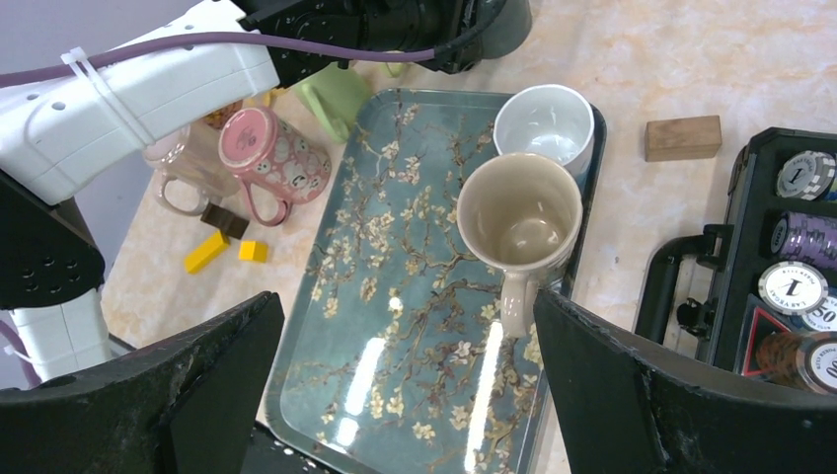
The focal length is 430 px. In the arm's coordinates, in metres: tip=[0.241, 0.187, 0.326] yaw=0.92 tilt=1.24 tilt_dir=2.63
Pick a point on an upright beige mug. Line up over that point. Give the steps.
Upright beige mug: pixel (519, 212)
Going straight down, the gripper lands at: (527, 358)
Gap right in the image ~ 0.009 m
Gap up in the image ~ 0.139 m
Image right, in the arm's axes = (cos(yaw), sin(yaw)) = (cos(0.92), sin(0.92)) = (0.606, 0.796)
Image up, in the arm's axes = (-sin(yaw), cos(yaw)) = (-0.796, 0.606)
Move = gap right * image right + gap up * image up = 0.009 * (0.606, 0.796) + 0.139 * (-0.796, 0.606) = (-0.105, 0.091) m
Target = tip + move = (0.241, 0.187) + (-0.105, 0.091) = (0.136, 0.278) m
Distance to move = sqrt((-0.105)**2 + 0.091**2) = 0.139 m
Lined up before moving (within 0.02 m)? 0.139 >= 0.02, so no
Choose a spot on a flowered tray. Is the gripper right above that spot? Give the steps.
Flowered tray: pixel (395, 297)
Going straight down, the gripper lands at: (527, 358)
Gap right in the image ~ -0.142 m
Gap up in the image ~ 0.071 m
Image right, in the arm's axes = (cos(yaw), sin(yaw)) = (cos(0.92), sin(0.92)) = (0.606, 0.796)
Image up, in the arm's axes = (-sin(yaw), cos(yaw)) = (-0.796, 0.606)
Move = gap right * image right + gap up * image up = -0.142 * (0.606, 0.796) + 0.071 * (-0.796, 0.606) = (-0.143, -0.070) m
Target = tip + move = (0.241, 0.187) + (-0.143, -0.070) = (0.098, 0.117) m
Distance to move = sqrt((-0.143)**2 + (-0.070)**2) = 0.159 m
Lined up (within 0.02 m)? 0.159 >= 0.02, so no
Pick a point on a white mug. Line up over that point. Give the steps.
White mug: pixel (545, 123)
Going straight down, the gripper lands at: (527, 358)
Gap right in the image ~ 0.044 m
Gap up in the image ~ 0.223 m
Image right, in the arm's axes = (cos(yaw), sin(yaw)) = (cos(0.92), sin(0.92)) = (0.606, 0.796)
Image up, in the arm's axes = (-sin(yaw), cos(yaw)) = (-0.796, 0.606)
Move = gap right * image right + gap up * image up = 0.044 * (0.606, 0.796) + 0.223 * (-0.796, 0.606) = (-0.151, 0.170) m
Target = tip + move = (0.241, 0.187) + (-0.151, 0.170) = (0.090, 0.357) m
Distance to move = sqrt((-0.151)**2 + 0.170**2) = 0.227 m
Lined up before moving (within 0.02 m)? 0.227 >= 0.02, so no
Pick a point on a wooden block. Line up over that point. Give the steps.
Wooden block: pixel (683, 137)
Going straight down, the gripper lands at: (527, 358)
Gap right in the image ~ 0.165 m
Gap up in the image ~ 0.193 m
Image right, in the arm's axes = (cos(yaw), sin(yaw)) = (cos(0.92), sin(0.92)) = (0.606, 0.796)
Image up, in the arm's axes = (-sin(yaw), cos(yaw)) = (-0.796, 0.606)
Move = gap right * image right + gap up * image up = 0.165 * (0.606, 0.796) + 0.193 * (-0.796, 0.606) = (-0.054, 0.248) m
Target = tip + move = (0.241, 0.187) + (-0.054, 0.248) = (0.187, 0.435) m
Distance to move = sqrt((-0.054)**2 + 0.248**2) = 0.254 m
Lined up before moving (within 0.02 m)? 0.254 >= 0.02, so no
